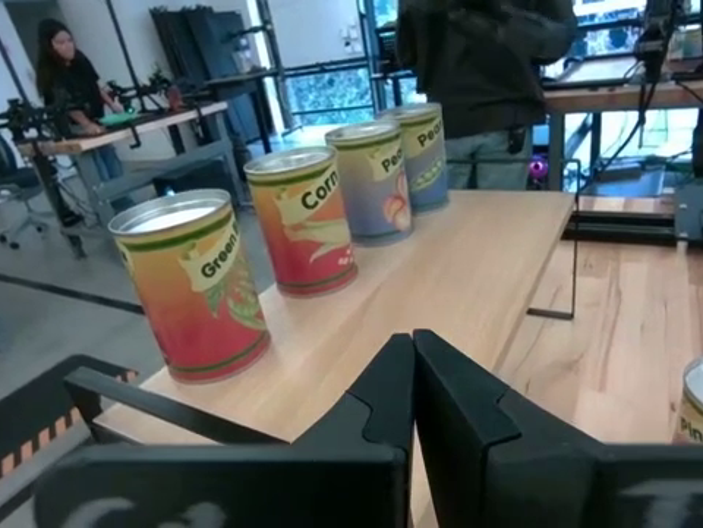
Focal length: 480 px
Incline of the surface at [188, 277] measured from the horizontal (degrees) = 89
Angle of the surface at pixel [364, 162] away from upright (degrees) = 8
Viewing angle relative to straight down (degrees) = 64
